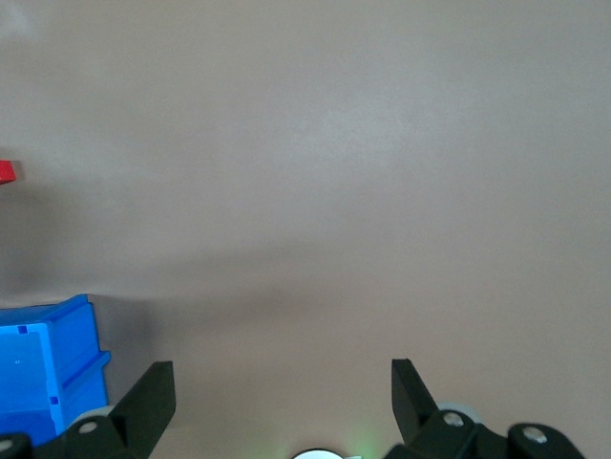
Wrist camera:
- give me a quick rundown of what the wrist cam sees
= Mostly empty, smooth greyish surface, with a blue plastic container at the lower left and a small red object cut off by the left edge. Two black gripper fingers come in from the bottom, and part of a round white object shows between them at the bottom edge.
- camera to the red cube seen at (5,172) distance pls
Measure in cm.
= 64.6
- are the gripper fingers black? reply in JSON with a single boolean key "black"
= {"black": true}
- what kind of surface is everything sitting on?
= A plain, smooth greyish-beige surface with a slight sheen.
